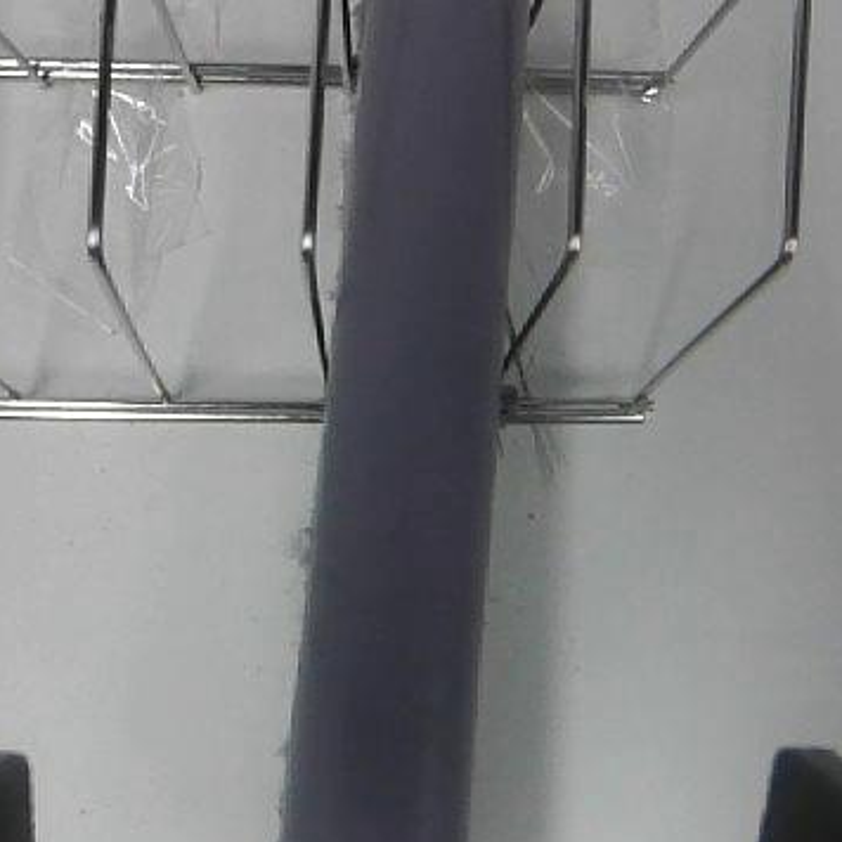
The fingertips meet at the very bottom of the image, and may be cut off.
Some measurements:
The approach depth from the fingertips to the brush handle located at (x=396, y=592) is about 62 mm.
